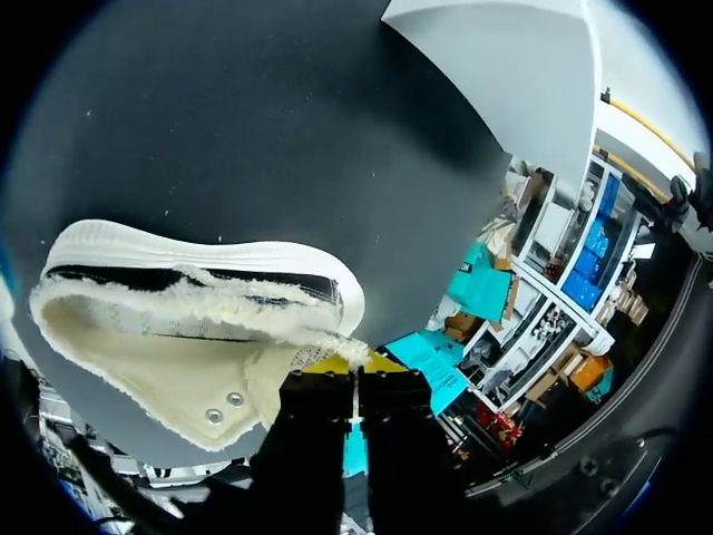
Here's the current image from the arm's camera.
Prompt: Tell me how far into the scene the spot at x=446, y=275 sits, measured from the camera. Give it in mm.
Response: approximately 396 mm

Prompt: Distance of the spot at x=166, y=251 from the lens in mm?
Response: approximately 103 mm

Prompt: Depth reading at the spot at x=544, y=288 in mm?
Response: approximately 1445 mm

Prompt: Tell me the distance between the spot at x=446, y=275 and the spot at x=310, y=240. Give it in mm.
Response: approximately 288 mm

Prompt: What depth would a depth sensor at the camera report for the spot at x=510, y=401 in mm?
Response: approximately 1542 mm

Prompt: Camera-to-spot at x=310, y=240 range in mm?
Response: approximately 188 mm

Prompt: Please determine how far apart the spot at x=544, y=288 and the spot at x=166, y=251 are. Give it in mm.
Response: approximately 2107 mm

